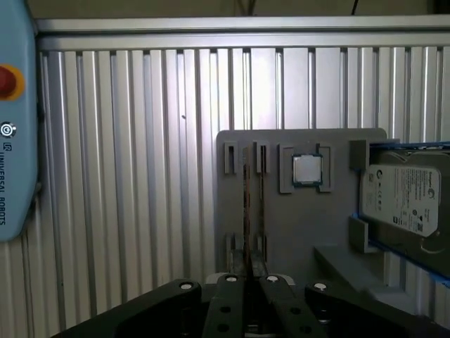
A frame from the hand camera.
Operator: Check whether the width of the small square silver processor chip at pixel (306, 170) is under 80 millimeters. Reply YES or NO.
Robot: YES
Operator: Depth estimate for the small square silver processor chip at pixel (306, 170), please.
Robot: It's about 323 millimeters away.
